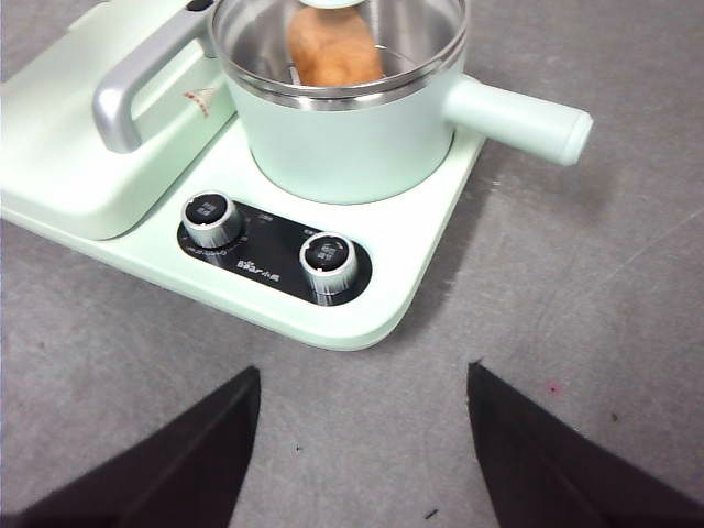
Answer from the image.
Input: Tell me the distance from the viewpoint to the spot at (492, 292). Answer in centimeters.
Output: 35.7 centimeters
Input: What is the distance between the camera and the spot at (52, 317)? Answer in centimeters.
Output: 36.5 centimeters
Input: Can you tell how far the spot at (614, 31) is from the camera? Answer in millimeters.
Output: 522 millimeters
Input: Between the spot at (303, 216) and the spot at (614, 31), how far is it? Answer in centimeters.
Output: 41.5 centimeters
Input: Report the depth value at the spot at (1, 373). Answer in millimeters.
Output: 342 millimeters
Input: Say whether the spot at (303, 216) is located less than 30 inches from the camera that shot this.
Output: yes
